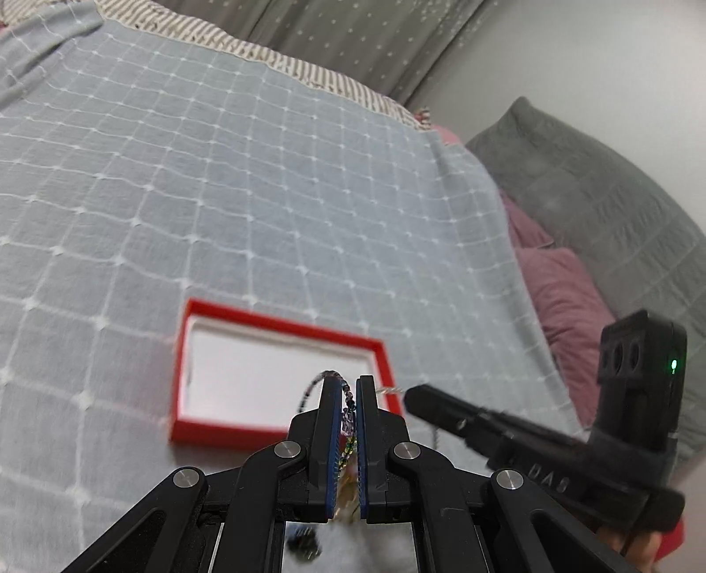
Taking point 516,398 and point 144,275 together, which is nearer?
point 144,275

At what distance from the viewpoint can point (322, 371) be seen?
25.8cm

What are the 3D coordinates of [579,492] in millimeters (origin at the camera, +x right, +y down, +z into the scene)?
(86, 75, 80)

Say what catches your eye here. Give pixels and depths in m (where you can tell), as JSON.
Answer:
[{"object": "purple cushion", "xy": [565, 300], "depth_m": 0.718}, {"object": "red box", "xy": [283, 379], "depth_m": 0.231}, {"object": "bed", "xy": [221, 199], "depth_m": 0.393}, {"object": "beaded bracelet", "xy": [349, 423]}, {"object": "grey pillow", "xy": [596, 199], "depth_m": 0.890}]

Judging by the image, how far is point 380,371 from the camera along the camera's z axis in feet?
0.929

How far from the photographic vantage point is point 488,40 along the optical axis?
154.5 cm

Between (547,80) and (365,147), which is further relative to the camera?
(547,80)

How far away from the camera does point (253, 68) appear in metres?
0.614

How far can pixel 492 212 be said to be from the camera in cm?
72.8

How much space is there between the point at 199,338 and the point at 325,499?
179 mm

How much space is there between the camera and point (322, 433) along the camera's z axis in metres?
0.082

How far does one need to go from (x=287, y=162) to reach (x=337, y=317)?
36.8 cm

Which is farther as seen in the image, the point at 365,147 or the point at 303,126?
the point at 365,147

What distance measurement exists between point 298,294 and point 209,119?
43.9cm

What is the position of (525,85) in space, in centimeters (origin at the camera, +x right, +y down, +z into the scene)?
(96.8, -118.0, 131.6)

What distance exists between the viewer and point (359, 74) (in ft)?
6.155

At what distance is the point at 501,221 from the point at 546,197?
55.2cm

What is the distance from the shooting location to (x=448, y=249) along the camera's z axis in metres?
0.701
